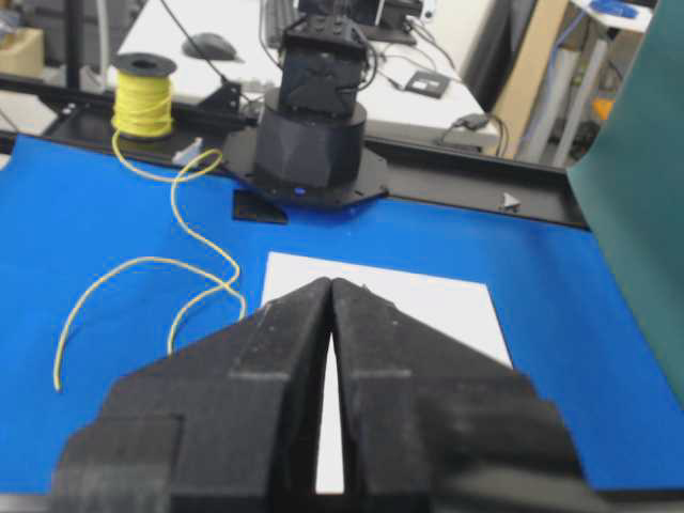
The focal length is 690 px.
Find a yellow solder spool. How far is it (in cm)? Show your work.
Pixel: (144, 94)
Opposite edges: (142, 140), (145, 53)
Size in pixels = sqrt((145 - 142)^2 + (140 - 53)^2) = 87 px
Real size ≈ 9.2 cm
Depth = focal length * real size / size in pixels = 690 * 9.2 / 87 = 73.0 cm
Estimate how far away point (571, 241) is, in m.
0.710
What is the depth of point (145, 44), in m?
1.109
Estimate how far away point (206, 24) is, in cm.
124.1
